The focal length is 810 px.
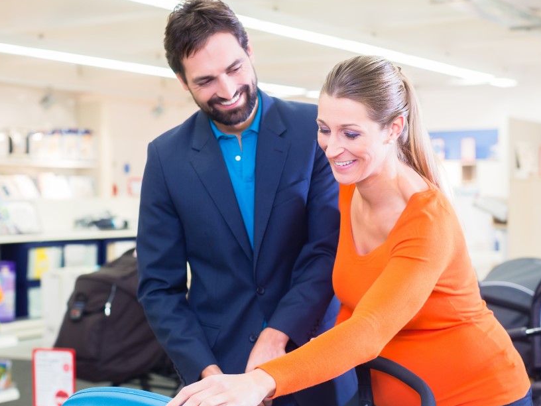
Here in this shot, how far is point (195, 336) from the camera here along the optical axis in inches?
74.4

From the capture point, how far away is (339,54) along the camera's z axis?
11.5m

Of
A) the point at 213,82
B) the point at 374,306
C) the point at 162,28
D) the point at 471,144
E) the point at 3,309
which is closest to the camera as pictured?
the point at 374,306

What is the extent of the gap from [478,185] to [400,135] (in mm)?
11399

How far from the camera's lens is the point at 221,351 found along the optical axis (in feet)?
6.39

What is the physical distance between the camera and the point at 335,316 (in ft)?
6.90

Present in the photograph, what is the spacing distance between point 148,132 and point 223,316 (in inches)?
478

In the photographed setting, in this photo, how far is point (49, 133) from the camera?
11.6 m

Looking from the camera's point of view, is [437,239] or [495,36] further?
[495,36]

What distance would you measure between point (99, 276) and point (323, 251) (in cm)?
326

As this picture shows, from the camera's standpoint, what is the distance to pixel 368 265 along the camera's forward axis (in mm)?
1644

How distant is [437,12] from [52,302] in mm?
5312

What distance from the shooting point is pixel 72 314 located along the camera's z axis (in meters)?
4.86

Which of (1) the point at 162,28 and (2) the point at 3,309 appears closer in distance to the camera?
(2) the point at 3,309

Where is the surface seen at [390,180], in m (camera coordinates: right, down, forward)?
(0.24, -0.05, 1.64)

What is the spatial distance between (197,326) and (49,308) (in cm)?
483

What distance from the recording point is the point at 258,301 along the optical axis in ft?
6.31

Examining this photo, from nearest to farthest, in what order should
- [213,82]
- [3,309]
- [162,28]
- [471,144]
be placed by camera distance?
[213,82]
[3,309]
[162,28]
[471,144]

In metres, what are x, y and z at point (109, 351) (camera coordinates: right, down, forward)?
(-0.93, 0.86, 4.71)

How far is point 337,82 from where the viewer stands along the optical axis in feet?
5.33

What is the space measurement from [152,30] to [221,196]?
8.30m

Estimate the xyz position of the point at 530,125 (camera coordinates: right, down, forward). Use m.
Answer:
(2.95, -0.88, 9.20)

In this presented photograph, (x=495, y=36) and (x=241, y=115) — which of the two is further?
(x=495, y=36)
